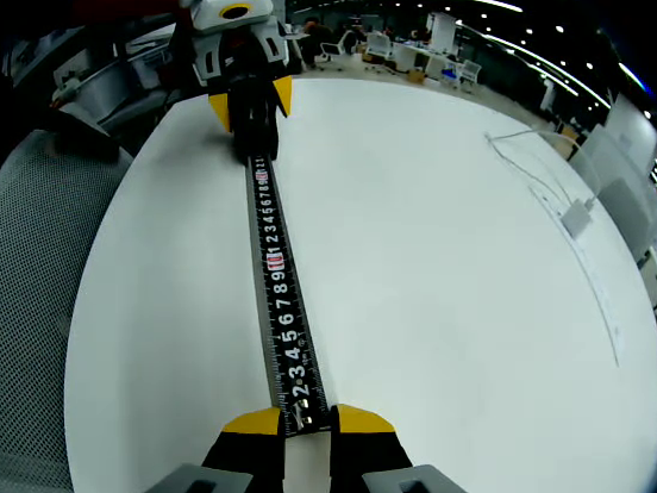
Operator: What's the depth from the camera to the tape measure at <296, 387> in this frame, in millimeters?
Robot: 115 millimeters.
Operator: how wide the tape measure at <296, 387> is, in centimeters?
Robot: 2.4 centimeters.
